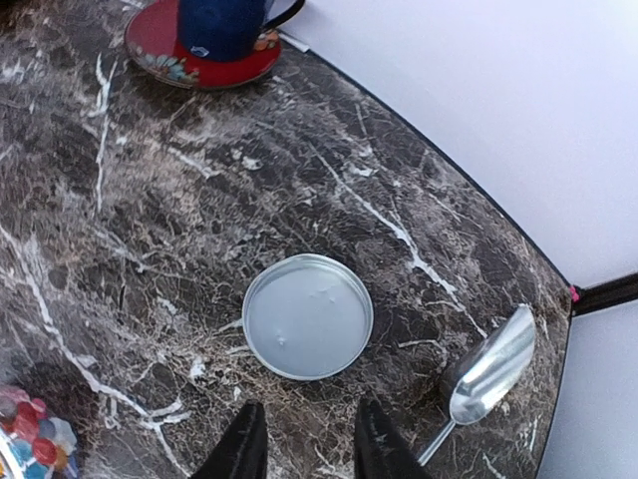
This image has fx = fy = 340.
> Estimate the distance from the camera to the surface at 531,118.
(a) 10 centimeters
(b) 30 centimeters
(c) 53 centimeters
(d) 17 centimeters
(b) 30 centimeters
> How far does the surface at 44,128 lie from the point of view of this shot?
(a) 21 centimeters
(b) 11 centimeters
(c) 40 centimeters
(a) 21 centimeters
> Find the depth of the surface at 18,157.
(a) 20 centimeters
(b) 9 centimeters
(a) 20 centimeters
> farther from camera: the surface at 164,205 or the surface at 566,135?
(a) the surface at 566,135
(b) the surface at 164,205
(a) the surface at 566,135
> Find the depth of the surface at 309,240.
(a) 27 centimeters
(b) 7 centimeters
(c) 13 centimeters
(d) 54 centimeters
(a) 27 centimeters
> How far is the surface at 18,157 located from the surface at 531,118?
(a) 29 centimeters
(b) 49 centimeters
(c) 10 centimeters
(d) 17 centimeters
(b) 49 centimeters
